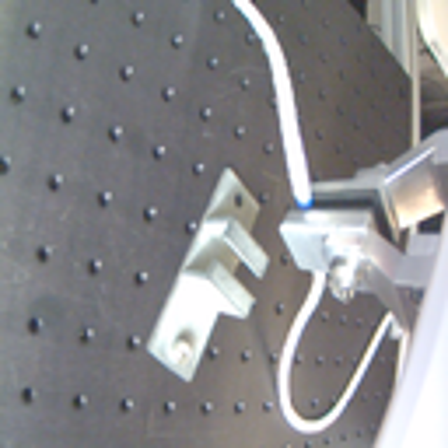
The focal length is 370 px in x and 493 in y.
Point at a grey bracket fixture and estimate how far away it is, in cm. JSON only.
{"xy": [204, 288], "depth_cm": 18.8}
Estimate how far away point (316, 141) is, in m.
0.272
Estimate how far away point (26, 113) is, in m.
0.150
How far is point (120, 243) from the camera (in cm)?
17.8
